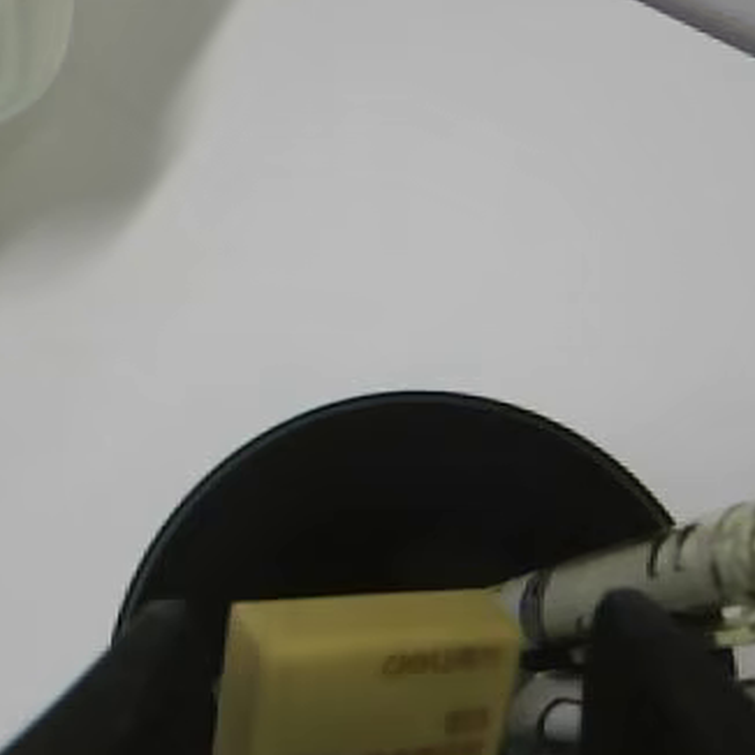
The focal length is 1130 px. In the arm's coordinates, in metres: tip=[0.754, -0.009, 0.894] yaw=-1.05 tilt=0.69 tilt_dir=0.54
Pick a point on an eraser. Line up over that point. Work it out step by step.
Eraser: at (353, 698)
Spot straight below the gripper: (400, 691)
Gap right in the image ≈ -0.006 m
Gap up in the image ≈ -0.001 m
Image right, in the arm's axes = (cos(yaw), sin(yaw)) = (cos(-1.05), sin(-1.05)) = (0.498, -0.867)
Image up, in the arm's axes = (-sin(yaw), cos(yaw)) = (0.867, 0.498)
Move = gap right · image right + gap up · image up = -0.006 · (0.498, -0.867) + (-0.001) · (0.867, 0.498) = (-0.004, 0.005) m
Goal = tip + move = (0.754, -0.009) + (-0.004, 0.005) = (0.750, -0.004) m
Length of the move = √((-0.004)² + 0.005²) = 0.006 m
Already lined up (within 0.02 m)? 0.006 < 0.02, so yes
